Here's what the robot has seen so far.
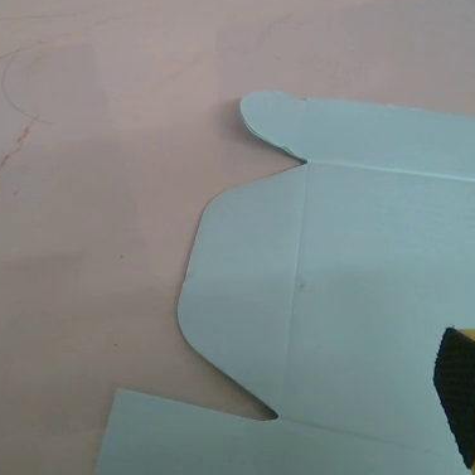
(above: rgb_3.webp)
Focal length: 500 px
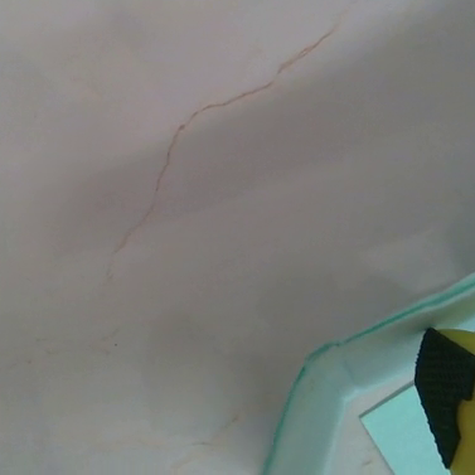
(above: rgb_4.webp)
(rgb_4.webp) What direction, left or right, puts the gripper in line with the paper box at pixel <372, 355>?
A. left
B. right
B
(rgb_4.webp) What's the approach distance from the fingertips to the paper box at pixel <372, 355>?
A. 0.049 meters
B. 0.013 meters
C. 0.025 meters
A
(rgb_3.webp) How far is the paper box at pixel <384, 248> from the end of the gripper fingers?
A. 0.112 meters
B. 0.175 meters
A
